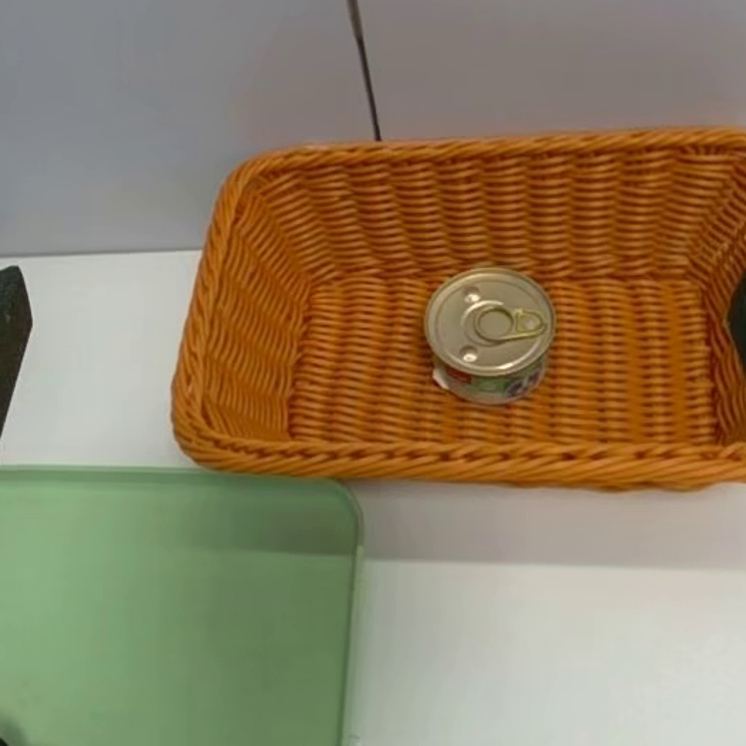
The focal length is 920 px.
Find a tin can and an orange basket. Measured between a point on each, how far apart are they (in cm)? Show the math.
Tin can: pixel (488, 307), depth: about 48.0 cm
Orange basket: pixel (633, 214), depth: about 49.6 cm
Offset across the image: about 9.6 cm
Depth offset = 49.6 - 48.0 = 1.6 cm
Distance = sqrt(offset across the image^2 + depth offset^2) = sqrt(9.6^2 + 1.6^2) = 9.7 cm
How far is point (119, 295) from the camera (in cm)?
60.5
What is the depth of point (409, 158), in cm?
50.1
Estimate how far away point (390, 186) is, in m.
0.514
